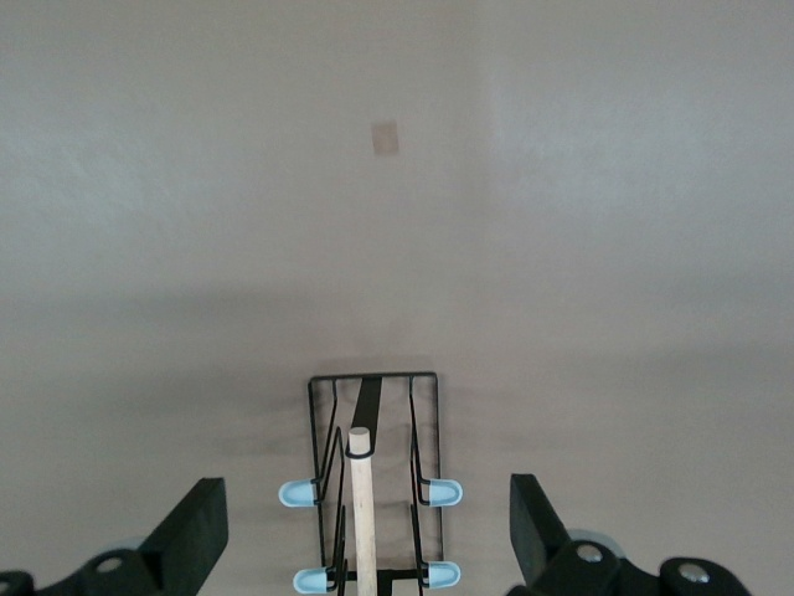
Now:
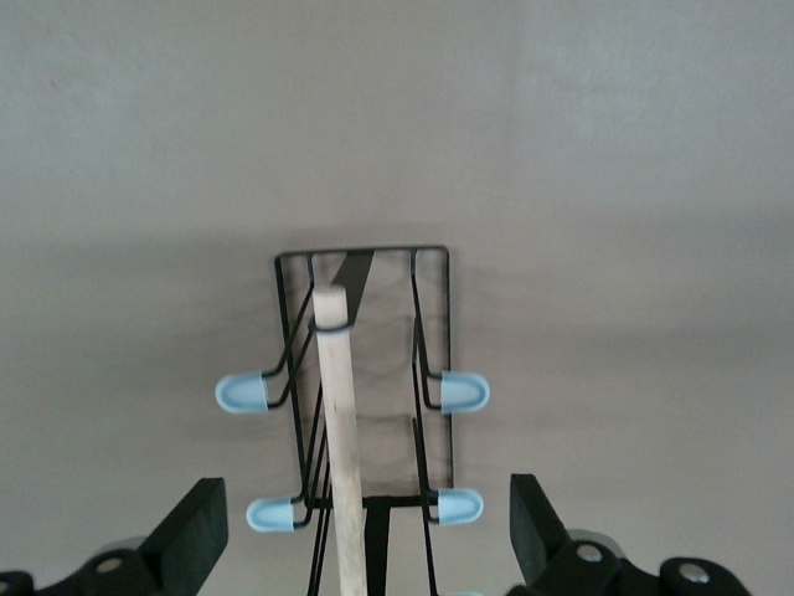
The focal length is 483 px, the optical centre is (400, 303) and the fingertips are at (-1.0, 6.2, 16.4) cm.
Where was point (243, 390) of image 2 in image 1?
[298, 491]
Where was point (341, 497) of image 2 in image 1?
[362, 567]
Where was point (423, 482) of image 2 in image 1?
[418, 556]
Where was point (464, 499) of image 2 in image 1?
[447, 569]
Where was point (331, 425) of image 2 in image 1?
[358, 517]
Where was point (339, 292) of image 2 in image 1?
[364, 432]
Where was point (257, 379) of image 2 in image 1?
[307, 483]
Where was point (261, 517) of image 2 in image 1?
[303, 583]
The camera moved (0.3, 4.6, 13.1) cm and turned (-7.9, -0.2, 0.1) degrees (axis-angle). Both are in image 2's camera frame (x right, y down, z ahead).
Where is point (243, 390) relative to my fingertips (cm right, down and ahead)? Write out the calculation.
Match in image 1: (298, 491)
Lens distortion: small
With the camera's turn undone = (298, 491) rotated by (7.9, 0.2, -0.1) degrees = (304, 418)
Shift in x = 304 - 243 = 61 px
Pixels from centre = 304 - 400 = -96 px
Depth = (focal length * move right - pixels from centre * move ahead) / shift = (483 * 0.3 - (-96) * 13.1) / 61 = (144.9 - (-1257.6)) / 61 = 1402.5 / 61 = 23.0 cm
Right of the camera = (x - centre x) * depth / focal length = (243 - 400) * 23.0 / 483 = -7.5 cm
Down from the camera = (y - centre y) * depth / focal length = (390 - 303) * 23.0 / 483 = 4.1 cm
From the fingertips = (right, down, depth) - fingertips = (-7.5, 4.1, 23.0) - (-1.0, 6.2, 16.4) = (-6.5, -2.1, 6.6) cm
If I closed now, would that point be between the fingertips? no
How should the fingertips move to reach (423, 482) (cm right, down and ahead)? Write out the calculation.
Match in image 1: (418, 556)
Lens distortion: small
With the camera's turn undone = (418, 556) rotated by (7.9, 0.2, -0.1) degrees = (419, 476)
Shift in y = 476 - 482 = -6 px, too small to triangulate
Estimated depth ≈ 39.6 cm
Right of the camera = (x - centre x) * depth / focal length = (423 - 400) * 39.6 / 483 = 1.9 cm
Down from the camera = (y - centre y) * depth / focal length = (482 - 303) * 39.6 / 483 = 14.7 cm
From the fingertips = (right, down, depth) - fingertips = (1.9, 14.7, 39.6) - (-1.0, 6.2, 16.4) = (2.9, 8.5, 23.2) cm
If I closed now, would that point be between the fingertips? no
